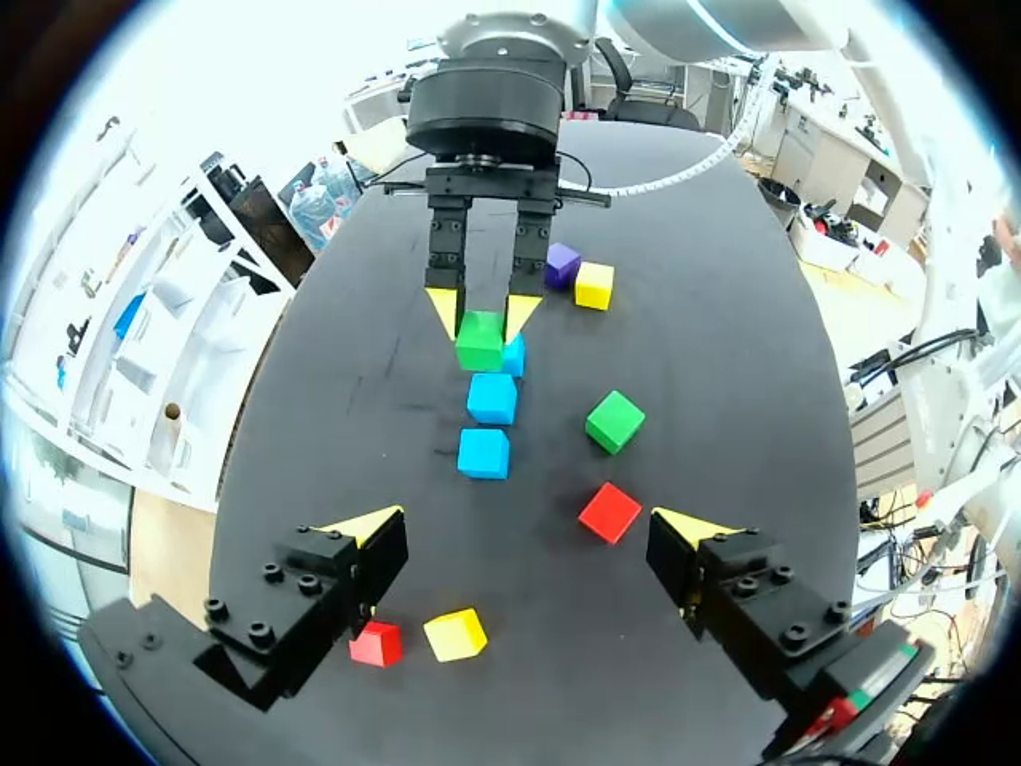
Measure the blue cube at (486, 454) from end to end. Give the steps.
Actual size ~ 3.5 cm
Edge pixels: (458, 454), (508, 454)
Apparent size = 508 - 458 = 50 px
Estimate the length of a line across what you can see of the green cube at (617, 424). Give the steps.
Actual size ~ 3.1 cm
Edge pixels: (597, 407), (631, 437)
Apparent size = sqrt((631 - 597)**2 + (437 - 407)**2) = 45 px
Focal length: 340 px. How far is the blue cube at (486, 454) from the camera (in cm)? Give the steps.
Distance = focal length * actual size / apparent size = 340 * 3.5 / 50 = 23.8 cm
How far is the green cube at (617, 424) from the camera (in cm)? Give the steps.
Distance = focal length * actual size / apparent size = 340 * 3.1 / 45 = 23.4 cm
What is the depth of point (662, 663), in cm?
16.9
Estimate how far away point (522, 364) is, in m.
0.278
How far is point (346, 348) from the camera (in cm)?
32.6
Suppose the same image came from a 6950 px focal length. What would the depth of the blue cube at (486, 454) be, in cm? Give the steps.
Distance = focal length * actual size / apparent size = 6950 * 3.5 / 50 = 486.5 cm
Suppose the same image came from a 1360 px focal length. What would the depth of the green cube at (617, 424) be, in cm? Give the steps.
Distance = focal length * actual size / apparent size = 1360 * 3.1 / 45 = 93.7 cm
